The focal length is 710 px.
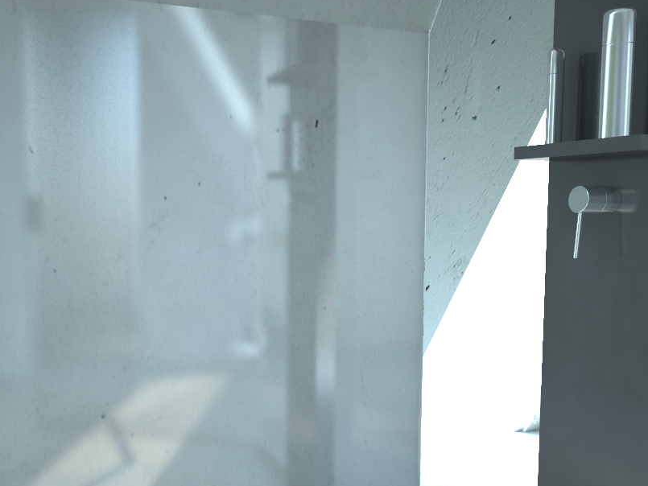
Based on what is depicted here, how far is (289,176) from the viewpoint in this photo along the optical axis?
4.95 feet

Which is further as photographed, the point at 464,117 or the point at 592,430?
the point at 464,117

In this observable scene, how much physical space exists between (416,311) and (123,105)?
0.79 m

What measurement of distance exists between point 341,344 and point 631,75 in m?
0.84

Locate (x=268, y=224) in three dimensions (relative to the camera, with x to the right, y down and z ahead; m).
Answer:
(-0.12, -0.04, 1.50)

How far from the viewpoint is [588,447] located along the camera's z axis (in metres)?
1.10

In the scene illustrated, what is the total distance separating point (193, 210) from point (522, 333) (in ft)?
2.23

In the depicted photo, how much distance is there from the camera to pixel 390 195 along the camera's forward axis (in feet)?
5.27

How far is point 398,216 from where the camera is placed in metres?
1.62

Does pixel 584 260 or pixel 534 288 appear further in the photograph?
pixel 534 288

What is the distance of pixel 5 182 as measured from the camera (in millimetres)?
1291

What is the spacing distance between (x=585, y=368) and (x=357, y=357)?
0.60 m

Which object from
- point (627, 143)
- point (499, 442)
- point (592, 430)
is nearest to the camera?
point (627, 143)

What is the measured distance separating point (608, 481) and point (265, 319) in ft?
2.41

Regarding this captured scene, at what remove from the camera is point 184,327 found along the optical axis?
1.44m

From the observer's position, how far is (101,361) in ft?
4.51

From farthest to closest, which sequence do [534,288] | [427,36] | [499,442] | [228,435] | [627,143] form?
1. [427,36]
2. [228,435]
3. [499,442]
4. [534,288]
5. [627,143]

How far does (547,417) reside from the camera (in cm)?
118

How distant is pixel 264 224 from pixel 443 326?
455mm

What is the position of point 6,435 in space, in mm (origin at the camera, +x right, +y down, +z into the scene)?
(-594, 360, 1314)

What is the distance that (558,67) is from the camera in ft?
3.56

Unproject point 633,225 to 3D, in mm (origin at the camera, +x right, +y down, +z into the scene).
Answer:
(436, -24, 1015)

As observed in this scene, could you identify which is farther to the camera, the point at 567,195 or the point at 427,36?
the point at 427,36
